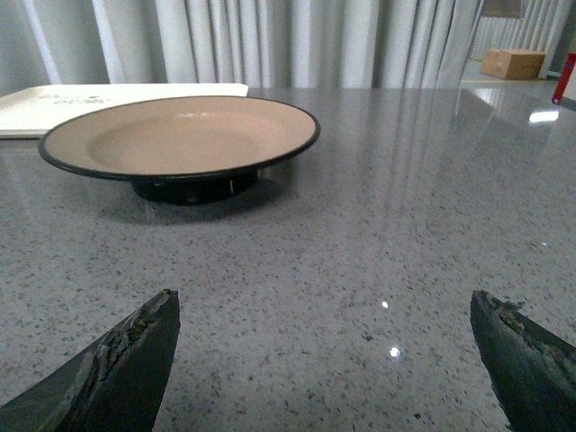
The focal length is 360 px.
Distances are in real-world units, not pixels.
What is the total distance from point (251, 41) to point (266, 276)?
0.593m

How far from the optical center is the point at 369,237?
24.6cm

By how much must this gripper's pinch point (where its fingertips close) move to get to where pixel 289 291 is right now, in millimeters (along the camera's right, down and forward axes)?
(-7, 17, 98)

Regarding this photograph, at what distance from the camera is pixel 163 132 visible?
0.369 m

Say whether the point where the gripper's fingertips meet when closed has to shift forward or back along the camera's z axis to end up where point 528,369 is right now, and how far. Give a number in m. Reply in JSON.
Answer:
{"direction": "back", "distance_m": 0.022}

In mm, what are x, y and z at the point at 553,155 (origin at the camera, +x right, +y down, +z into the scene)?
(287, -71, 385)

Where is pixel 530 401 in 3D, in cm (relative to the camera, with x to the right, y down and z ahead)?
(5.3, 4.0, 7.8)

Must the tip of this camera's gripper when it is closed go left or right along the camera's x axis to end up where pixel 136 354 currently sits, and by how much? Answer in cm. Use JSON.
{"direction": "left", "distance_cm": 4.0}

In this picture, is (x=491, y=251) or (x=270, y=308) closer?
(x=270, y=308)

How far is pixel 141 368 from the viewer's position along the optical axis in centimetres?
7.8

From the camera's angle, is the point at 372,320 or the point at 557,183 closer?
the point at 372,320

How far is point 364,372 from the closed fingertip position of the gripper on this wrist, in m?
0.073

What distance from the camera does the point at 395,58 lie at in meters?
0.687

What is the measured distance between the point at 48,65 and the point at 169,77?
230mm

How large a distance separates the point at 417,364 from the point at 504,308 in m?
0.080

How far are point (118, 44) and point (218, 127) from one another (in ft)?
1.409

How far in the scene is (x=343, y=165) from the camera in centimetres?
36.4

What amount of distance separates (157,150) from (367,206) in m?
0.205

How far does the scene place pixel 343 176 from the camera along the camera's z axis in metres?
0.337

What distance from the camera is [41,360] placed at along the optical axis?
16.0 centimetres

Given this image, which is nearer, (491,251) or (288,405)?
(288,405)

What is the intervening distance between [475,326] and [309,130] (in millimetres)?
237

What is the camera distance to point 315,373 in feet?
0.502

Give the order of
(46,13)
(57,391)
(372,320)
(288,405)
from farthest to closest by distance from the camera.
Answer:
1. (46,13)
2. (372,320)
3. (288,405)
4. (57,391)

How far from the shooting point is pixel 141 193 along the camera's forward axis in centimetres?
30.2

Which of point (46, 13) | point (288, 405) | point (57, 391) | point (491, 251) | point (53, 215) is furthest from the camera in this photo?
point (46, 13)

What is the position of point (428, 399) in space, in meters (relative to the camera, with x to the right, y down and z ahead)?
(0.056, 0.072, 0.143)
